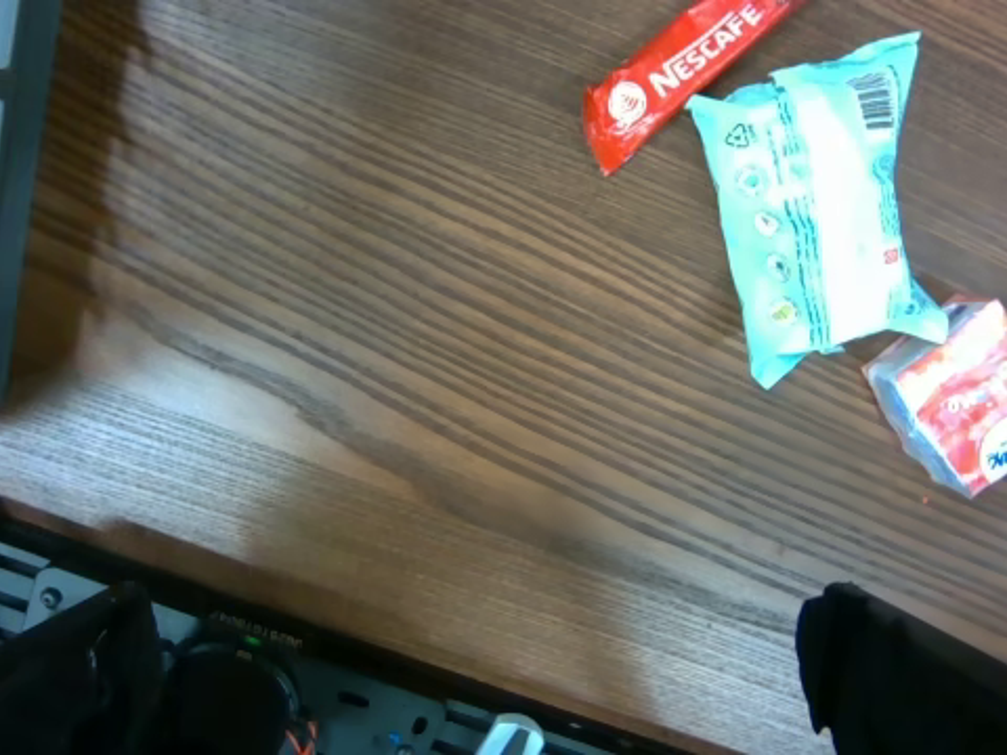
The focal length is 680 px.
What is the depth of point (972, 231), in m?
0.292
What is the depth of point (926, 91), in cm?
27.7
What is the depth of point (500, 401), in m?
0.314
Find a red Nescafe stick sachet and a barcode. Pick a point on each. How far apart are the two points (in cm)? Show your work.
Red Nescafe stick sachet: pixel (643, 95), depth ≈ 26.8 cm
Barcode: pixel (871, 84), depth ≈ 24.5 cm
Offset across the image ≈ 7.9 cm
Depth offset = 26.8 - 24.5 = 2.3 cm
Distance = √(offset across the image² + depth offset²) = √(7.9² + 2.3²) = 8.2 cm
